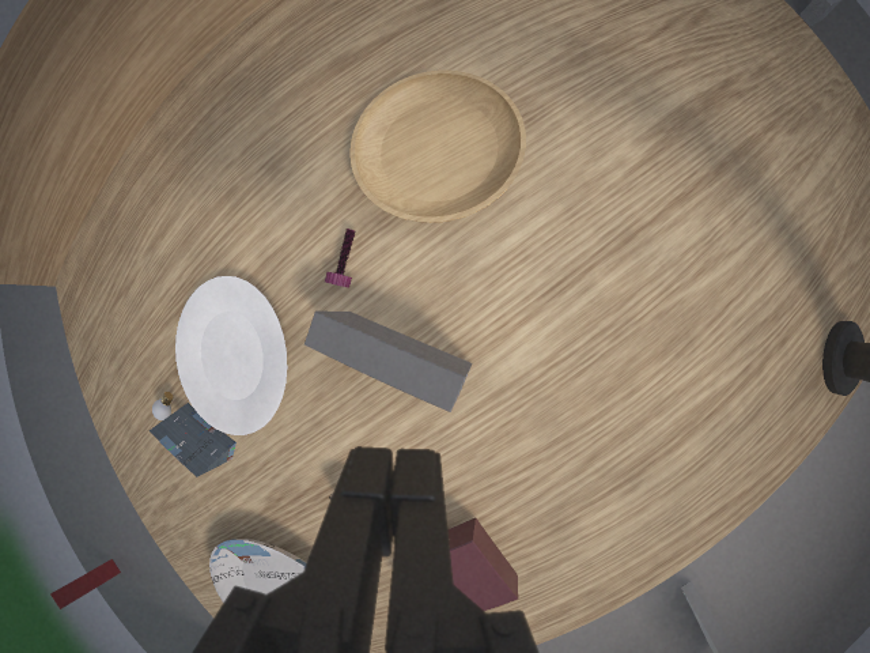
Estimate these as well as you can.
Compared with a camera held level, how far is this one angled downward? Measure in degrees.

about 80°

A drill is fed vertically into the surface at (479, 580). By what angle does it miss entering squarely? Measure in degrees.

about 0°

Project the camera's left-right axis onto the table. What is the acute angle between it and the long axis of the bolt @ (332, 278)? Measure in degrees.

about 75°

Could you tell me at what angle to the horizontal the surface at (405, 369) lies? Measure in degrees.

about 0°

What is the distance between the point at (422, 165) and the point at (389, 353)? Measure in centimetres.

about 18 cm

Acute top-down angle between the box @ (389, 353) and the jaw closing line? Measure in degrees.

about 21°

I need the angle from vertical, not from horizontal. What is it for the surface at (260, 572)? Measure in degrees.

about 90°

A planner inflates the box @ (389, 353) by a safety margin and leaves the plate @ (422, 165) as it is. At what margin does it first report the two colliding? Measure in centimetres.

about 9 cm

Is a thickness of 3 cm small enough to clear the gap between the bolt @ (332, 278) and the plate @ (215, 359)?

yes

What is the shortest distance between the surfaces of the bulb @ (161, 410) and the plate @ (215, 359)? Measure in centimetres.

about 3 cm

